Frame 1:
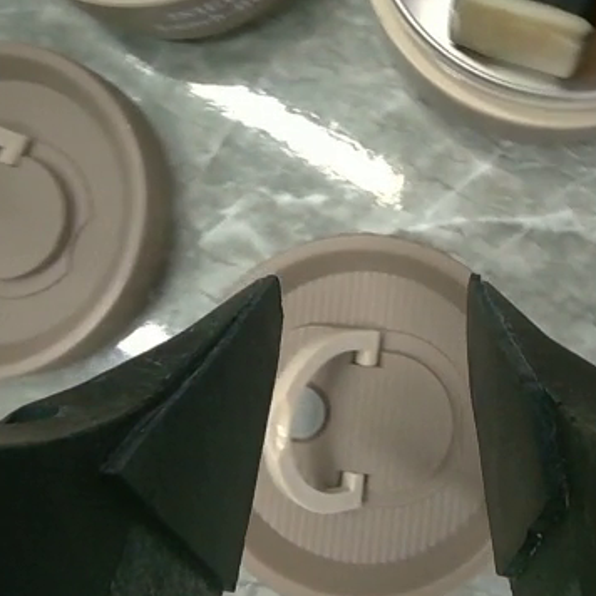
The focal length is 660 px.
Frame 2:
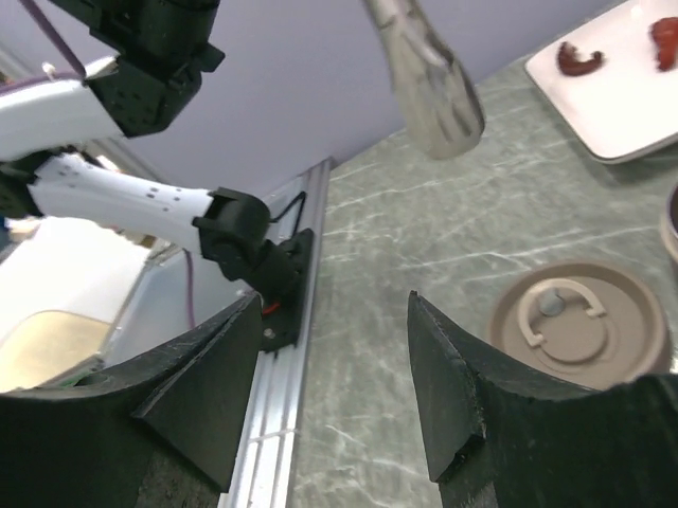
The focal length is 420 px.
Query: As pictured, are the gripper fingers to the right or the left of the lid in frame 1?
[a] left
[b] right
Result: b
